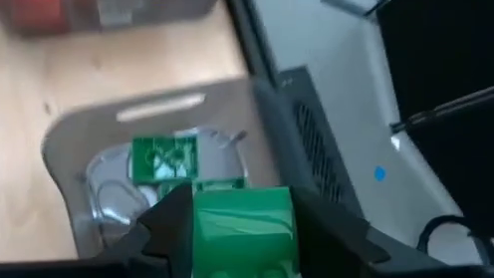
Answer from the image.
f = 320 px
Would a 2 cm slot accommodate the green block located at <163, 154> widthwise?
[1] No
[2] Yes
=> [1] No
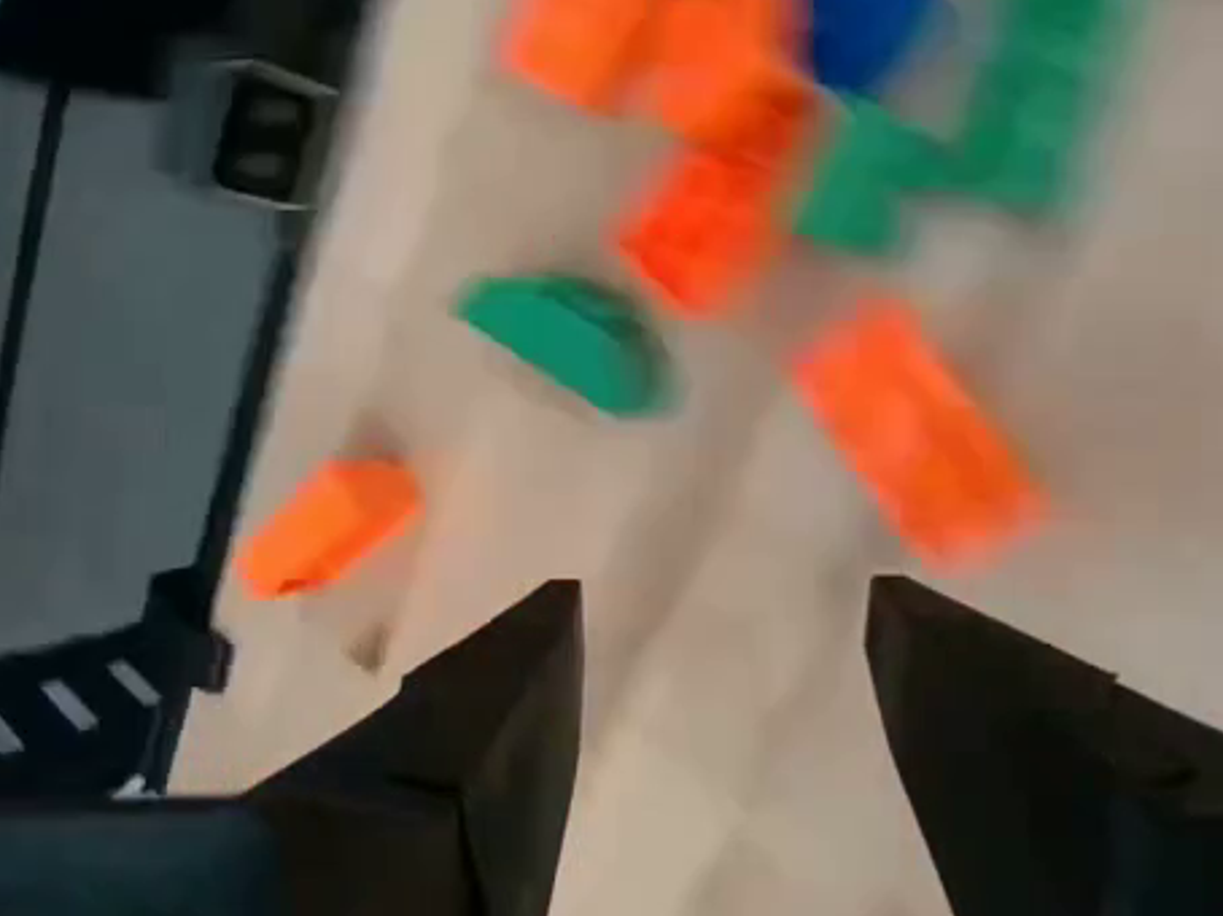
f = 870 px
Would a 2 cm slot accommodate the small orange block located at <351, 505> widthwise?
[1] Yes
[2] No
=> [2] No
